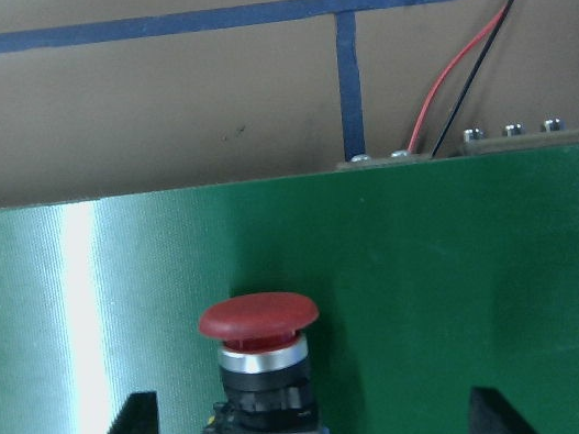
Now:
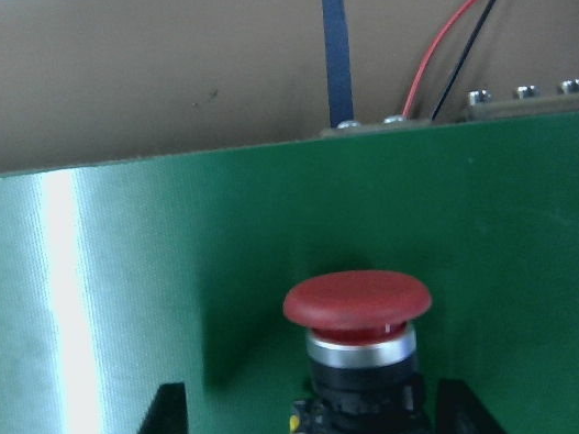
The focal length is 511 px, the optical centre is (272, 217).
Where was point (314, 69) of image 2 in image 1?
[330, 108]
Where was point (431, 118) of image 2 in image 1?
[432, 152]
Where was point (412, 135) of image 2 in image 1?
[411, 169]
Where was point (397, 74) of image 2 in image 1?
[403, 111]
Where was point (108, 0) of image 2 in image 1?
[149, 49]
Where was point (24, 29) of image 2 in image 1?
[77, 74]
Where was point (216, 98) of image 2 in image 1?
[244, 133]
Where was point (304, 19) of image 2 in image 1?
[321, 64]
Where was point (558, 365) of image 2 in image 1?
[543, 367]
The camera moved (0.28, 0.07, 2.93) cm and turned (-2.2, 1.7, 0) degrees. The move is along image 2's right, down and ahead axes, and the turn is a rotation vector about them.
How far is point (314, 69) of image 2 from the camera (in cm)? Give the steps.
Same point in image 1: (330, 108)
Lens distortion: small
Without the rotation = (330, 108) rotated by (2.2, -1.7, 0) degrees = (315, 88)
Parallax in y = 88 - 69 = 19 px
Pixels from centre = 88 - 217 = -129 px
Depth = (focal length * move down - pixels from centre * move ahead) / parallax = (511 * 0.07 - (-129) * 2.93) / 19 = (35.77 - (-377.97)) / 19 = 413.74 / 19 = 21.8 cm
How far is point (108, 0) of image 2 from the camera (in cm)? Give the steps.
Same point in image 1: (149, 49)
Lens distortion: small
Without the rotation = (149, 49) rotated by (2.2, -1.7, 0) degrees = (131, 26)
Parallax in y = 26 - 0 = 26 px
Pixels from centre = 26 - 217 = -191 px
Depth = (focal length * move down - pixels from centre * move ahead) / parallax = (511 * 0.07 - (-191) * 2.93) / 26 = (35.77 - (-559.63)) / 26 = 595.4 / 26 = 22.9 cm
